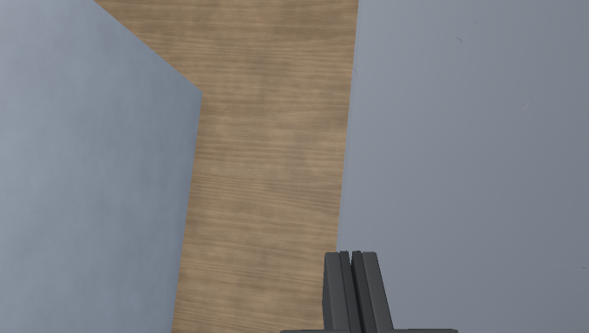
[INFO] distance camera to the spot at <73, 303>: 610 mm
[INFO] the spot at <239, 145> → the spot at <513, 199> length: 826 mm
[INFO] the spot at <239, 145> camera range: 995 mm
